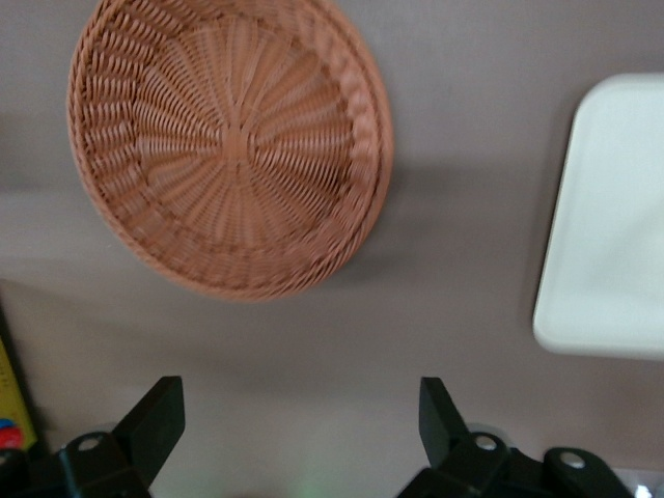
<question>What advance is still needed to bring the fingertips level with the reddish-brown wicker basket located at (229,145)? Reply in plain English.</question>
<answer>The along-axis distance from the fingertips to the reddish-brown wicker basket located at (229,145) works out to 25.3 cm.</answer>
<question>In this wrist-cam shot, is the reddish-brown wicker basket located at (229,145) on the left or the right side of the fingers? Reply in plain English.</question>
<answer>With the gripper as reference, the reddish-brown wicker basket located at (229,145) sits to the left.</answer>
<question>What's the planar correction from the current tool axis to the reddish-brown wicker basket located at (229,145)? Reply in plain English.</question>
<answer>Aligning the claw with the reddish-brown wicker basket located at (229,145) in the tool frame takes 8.9 cm to the left and 11.9 cm up.</answer>
